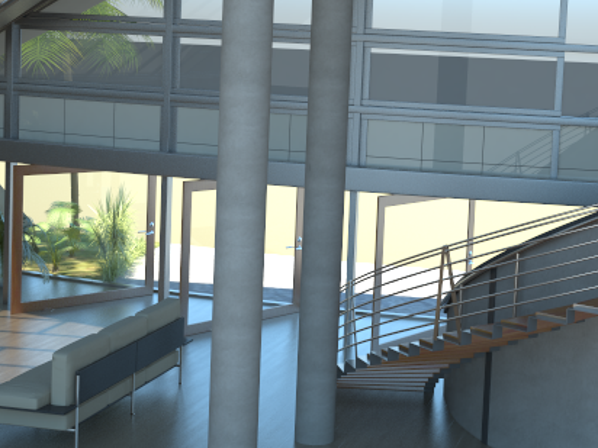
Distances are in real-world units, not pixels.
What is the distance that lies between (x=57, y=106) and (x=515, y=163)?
6193 millimetres

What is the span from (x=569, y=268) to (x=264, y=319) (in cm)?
705

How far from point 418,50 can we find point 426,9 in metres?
0.50

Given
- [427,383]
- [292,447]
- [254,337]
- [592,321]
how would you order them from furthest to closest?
[427,383] > [292,447] > [592,321] > [254,337]

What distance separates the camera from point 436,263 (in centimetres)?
1659

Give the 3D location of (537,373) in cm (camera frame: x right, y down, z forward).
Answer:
(217, 136, 1161)

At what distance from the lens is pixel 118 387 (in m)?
12.9

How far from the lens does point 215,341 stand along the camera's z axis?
32.6 feet

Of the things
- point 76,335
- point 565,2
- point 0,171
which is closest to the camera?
point 565,2

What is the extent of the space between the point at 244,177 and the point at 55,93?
832 centimetres

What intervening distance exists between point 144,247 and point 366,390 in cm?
568

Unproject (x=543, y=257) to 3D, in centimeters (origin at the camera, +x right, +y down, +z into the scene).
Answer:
(220, 30, 1147)

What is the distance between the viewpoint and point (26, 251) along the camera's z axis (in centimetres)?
1751

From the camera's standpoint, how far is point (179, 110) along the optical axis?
54.7 feet

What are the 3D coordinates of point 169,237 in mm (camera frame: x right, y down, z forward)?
(-1668, 162, 16996)

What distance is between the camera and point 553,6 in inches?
594

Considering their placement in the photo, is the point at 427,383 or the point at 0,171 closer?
the point at 427,383

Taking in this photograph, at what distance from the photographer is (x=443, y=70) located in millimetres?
15516

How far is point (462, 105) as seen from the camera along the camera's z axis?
15.5m

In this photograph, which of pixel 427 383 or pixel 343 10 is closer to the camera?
pixel 343 10

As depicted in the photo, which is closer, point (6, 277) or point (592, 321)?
point (592, 321)

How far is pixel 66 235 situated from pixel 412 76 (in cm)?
543

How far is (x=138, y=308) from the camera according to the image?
1811 centimetres
